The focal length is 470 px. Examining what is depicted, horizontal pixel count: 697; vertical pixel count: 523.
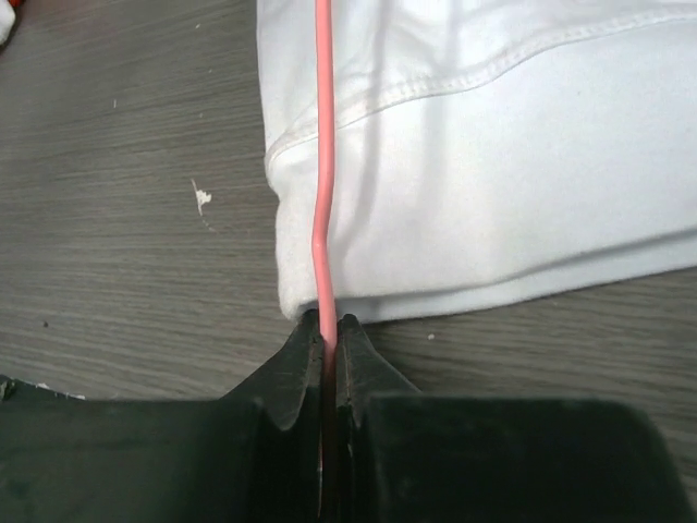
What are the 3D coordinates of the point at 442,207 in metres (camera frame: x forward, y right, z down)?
(0.149, 0.030, -0.017)

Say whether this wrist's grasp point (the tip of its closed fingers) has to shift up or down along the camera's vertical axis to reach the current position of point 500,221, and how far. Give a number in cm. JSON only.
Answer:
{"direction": "up", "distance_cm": 3.2}

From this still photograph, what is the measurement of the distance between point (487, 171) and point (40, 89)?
13.64 inches

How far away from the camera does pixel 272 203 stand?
7.89 inches

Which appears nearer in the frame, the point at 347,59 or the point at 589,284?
the point at 589,284

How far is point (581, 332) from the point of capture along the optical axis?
13.2 cm

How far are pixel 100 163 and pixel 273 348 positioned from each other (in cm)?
17.5

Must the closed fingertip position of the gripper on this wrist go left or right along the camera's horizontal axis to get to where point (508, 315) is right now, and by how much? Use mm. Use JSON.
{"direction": "right", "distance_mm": 54}

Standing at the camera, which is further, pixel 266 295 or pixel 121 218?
pixel 121 218

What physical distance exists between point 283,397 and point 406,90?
120 mm

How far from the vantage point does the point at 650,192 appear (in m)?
0.130

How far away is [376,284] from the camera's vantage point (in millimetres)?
149

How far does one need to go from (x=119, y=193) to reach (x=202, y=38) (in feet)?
0.338

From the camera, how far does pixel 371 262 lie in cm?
15.1

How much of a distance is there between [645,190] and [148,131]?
0.785ft

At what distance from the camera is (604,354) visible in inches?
5.02

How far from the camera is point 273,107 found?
18.7 cm

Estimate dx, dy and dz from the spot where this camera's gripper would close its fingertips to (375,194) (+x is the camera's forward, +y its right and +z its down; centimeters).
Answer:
(0.7, 1.5, -4.2)

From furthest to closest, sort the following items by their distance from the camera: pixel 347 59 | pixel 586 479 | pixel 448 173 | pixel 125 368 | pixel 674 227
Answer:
pixel 125 368
pixel 347 59
pixel 448 173
pixel 674 227
pixel 586 479

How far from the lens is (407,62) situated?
0.550 ft

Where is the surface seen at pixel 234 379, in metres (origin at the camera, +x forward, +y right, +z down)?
(0.175, -0.043, 0.044)

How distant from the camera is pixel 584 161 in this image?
0.139m

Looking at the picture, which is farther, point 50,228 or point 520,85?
point 50,228

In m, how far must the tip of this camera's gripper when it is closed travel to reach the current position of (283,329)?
0.032

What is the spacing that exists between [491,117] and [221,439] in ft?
0.477

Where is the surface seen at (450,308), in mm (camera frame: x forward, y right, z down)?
(148, 32, 15)

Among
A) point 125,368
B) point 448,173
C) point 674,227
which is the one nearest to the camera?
point 674,227
